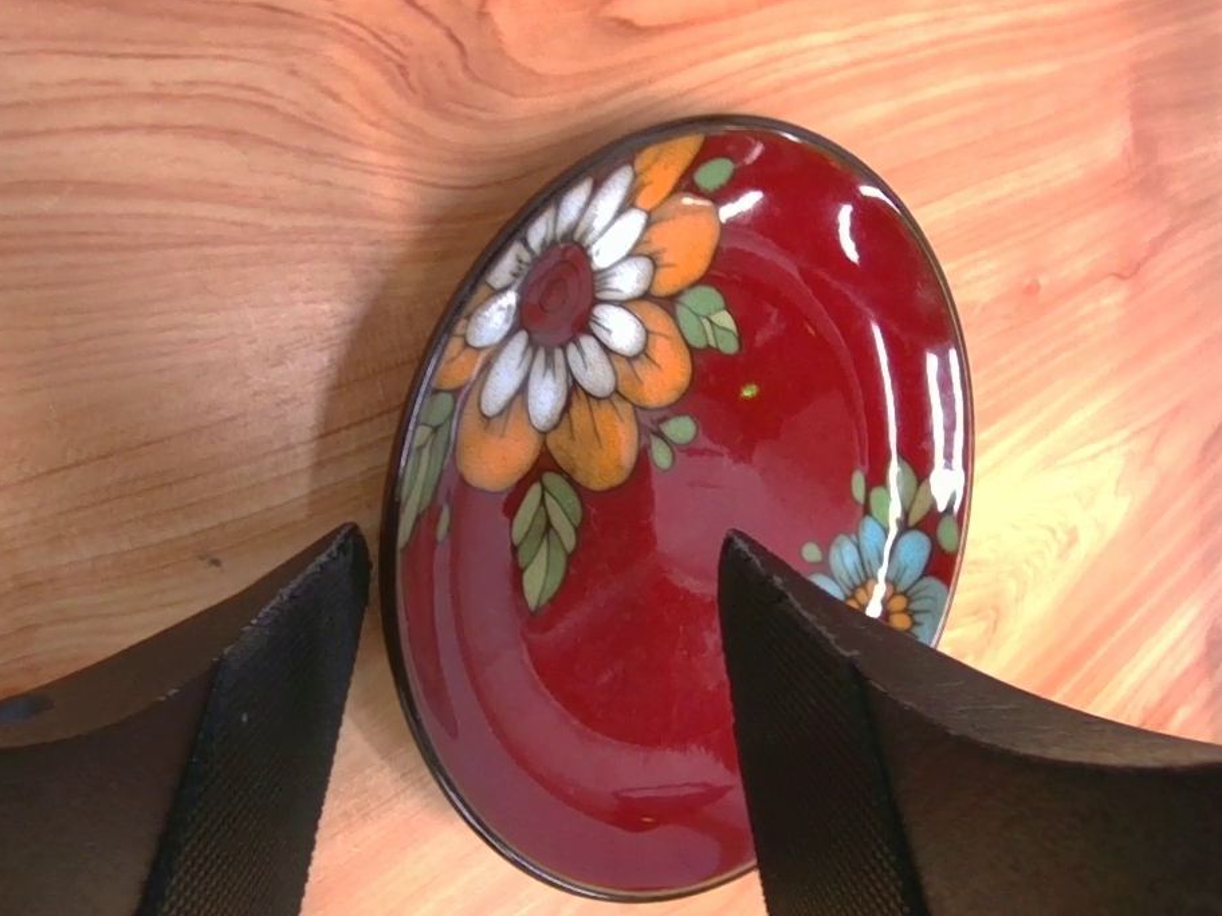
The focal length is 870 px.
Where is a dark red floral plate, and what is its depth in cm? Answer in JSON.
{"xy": [678, 474], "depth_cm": 18.3}
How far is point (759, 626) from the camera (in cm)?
11.7
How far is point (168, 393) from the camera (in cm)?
13.4
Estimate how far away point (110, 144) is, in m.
0.13
